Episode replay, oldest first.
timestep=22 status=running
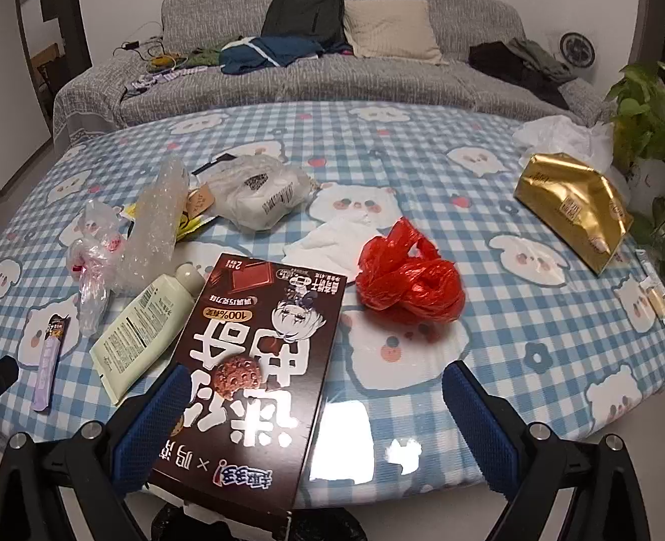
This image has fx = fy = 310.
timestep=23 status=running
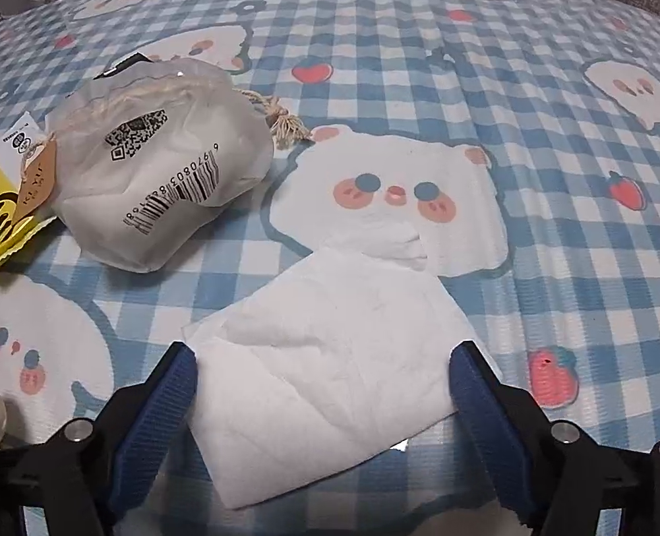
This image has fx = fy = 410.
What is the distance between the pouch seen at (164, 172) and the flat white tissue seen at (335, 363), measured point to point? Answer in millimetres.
82 millimeters.
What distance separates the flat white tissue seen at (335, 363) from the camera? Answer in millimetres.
123 millimeters.
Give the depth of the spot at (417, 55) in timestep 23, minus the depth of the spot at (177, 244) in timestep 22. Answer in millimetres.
-62 millimeters.
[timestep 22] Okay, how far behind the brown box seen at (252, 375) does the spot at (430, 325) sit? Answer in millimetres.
76 millimeters.
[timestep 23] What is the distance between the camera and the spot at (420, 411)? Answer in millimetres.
118 millimeters.
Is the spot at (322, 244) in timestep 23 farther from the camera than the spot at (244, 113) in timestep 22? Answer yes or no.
No.
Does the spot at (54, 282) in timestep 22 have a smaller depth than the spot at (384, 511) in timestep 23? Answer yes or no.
No.
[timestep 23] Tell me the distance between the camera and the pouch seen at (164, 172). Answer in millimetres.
123 millimeters.
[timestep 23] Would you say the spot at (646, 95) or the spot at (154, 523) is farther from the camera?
The spot at (646, 95).
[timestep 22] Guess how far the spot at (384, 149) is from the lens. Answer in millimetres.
411 millimeters.
